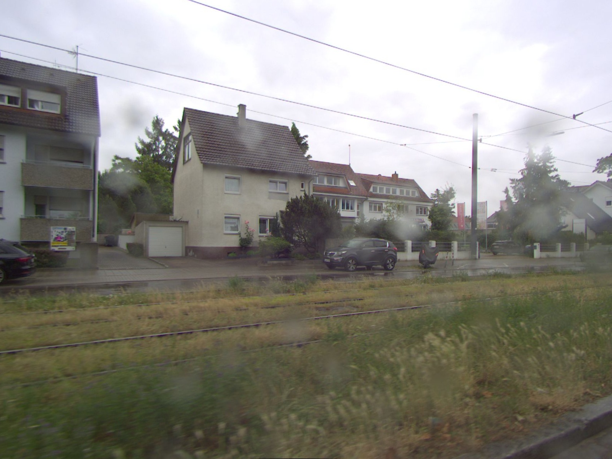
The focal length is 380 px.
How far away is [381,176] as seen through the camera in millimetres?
64340

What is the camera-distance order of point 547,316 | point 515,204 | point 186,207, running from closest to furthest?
point 547,316
point 186,207
point 515,204

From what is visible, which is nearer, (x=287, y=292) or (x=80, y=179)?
(x=287, y=292)

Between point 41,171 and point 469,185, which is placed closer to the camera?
point 41,171

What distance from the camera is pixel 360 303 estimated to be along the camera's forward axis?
9135 mm

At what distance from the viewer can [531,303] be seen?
5.88 meters

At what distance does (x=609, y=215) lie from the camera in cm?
6153

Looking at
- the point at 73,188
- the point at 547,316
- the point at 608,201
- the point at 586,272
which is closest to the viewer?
the point at 547,316

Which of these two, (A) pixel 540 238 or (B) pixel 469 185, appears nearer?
(B) pixel 469 185

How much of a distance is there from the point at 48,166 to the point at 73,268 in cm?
683

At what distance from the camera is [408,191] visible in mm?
63638

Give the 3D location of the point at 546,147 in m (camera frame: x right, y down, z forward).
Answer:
(25.81, -8.46, 41.18)

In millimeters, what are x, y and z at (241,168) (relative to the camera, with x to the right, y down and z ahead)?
(-4495, -4042, 26007)

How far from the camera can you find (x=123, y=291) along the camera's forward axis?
9.18 metres

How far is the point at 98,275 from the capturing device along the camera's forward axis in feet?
46.0

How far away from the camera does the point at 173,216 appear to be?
103 ft

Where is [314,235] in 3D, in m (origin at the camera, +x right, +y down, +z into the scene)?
(0.52, 0.33, 22.62)

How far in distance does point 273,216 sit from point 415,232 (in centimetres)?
1078

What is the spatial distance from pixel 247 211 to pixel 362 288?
1610cm

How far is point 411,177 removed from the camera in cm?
6807

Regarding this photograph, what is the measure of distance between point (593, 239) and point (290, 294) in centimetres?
4504

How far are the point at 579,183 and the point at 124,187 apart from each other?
76.5 meters

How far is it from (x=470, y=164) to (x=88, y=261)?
27506 millimetres
